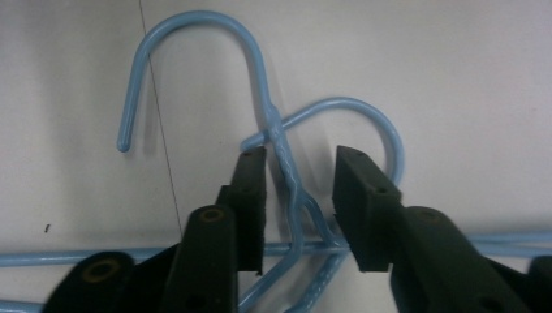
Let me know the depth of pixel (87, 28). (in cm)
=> ~10.7 centimeters
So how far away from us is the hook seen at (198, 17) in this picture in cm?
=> ~11.0 centimeters
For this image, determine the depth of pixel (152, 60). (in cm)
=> ~10.9 centimeters
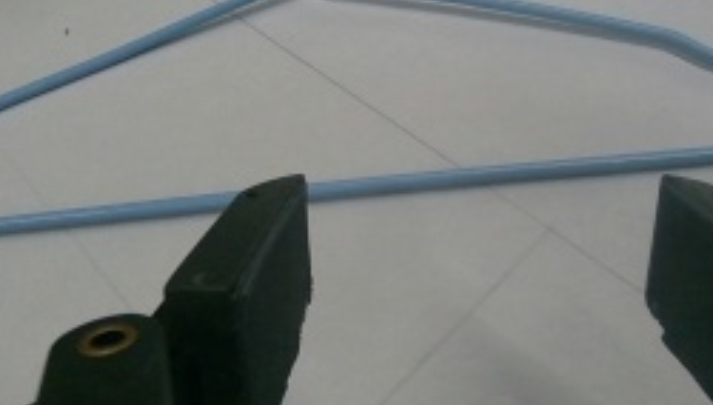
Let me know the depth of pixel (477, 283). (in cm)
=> ~15.9 centimeters
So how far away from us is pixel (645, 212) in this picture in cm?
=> ~16.1 centimeters
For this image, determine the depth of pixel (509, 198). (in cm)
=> ~17.2 centimeters
